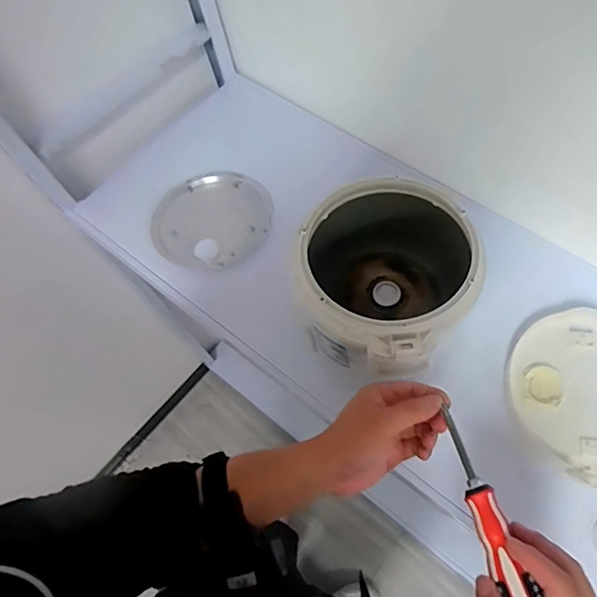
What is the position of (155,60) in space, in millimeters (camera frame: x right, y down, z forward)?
(-246, -417, 878)

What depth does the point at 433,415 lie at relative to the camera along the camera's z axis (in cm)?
41.6

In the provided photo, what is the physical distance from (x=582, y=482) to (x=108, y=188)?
851 millimetres

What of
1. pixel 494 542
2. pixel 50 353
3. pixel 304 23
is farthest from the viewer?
pixel 50 353

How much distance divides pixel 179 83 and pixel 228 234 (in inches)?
13.09

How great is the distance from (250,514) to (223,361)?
1.145m

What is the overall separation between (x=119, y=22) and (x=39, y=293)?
1.510 ft

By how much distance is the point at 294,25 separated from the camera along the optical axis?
871 millimetres

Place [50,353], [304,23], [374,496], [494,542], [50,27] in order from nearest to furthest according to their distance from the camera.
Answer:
[494,542] < [50,27] < [304,23] < [50,353] < [374,496]

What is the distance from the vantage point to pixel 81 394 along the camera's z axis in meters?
1.136

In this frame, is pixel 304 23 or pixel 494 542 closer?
pixel 494 542

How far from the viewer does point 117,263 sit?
948 mm

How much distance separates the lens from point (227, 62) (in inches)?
35.39

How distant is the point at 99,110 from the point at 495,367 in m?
0.734

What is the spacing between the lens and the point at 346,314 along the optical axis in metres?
0.465

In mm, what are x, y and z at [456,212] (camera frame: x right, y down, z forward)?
(173, -94, 510)

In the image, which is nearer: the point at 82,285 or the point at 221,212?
the point at 221,212

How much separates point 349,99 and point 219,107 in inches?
10.14

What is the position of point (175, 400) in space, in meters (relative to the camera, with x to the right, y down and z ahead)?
(-0.400, 0.336, 1.654)

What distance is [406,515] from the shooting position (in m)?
1.371

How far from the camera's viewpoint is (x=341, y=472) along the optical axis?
1.304ft

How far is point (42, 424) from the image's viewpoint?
1.117 meters
